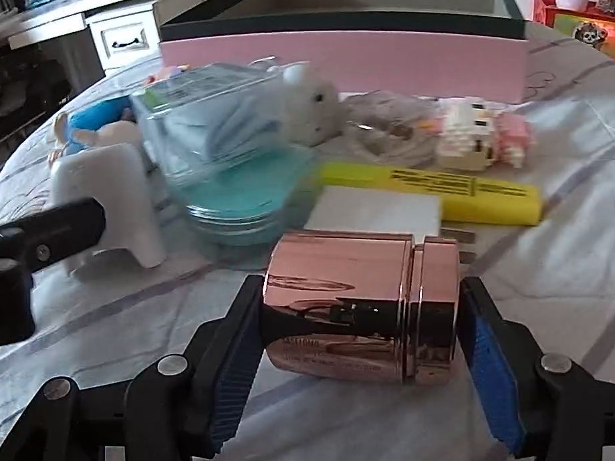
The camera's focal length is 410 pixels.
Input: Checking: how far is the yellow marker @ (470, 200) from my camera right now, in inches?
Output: 6.7 inches
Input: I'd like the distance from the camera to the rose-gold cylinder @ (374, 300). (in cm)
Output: 10.1 centimeters
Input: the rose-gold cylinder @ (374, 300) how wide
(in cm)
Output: 4.9 centimeters
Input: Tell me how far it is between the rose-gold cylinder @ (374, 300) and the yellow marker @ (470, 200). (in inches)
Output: 3.3 inches
